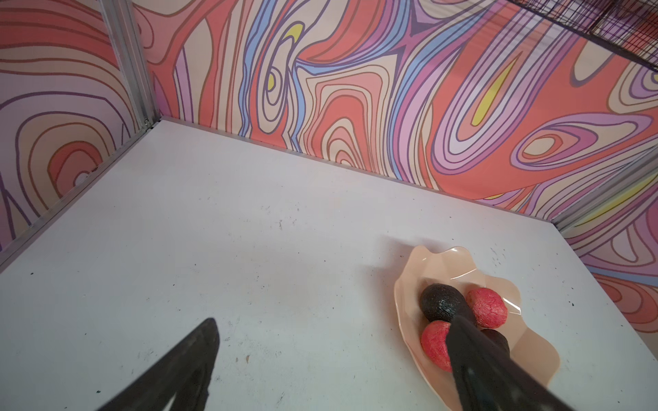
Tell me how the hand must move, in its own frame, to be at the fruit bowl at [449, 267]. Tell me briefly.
Move 21.9 cm right, 20.0 cm down and 26.0 cm forward.
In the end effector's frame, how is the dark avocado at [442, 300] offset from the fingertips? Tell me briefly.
Shift 17.5 cm right, 19.8 cm down and 18.9 cm forward.
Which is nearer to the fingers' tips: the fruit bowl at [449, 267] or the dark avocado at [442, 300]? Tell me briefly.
Pretty sure it's the dark avocado.
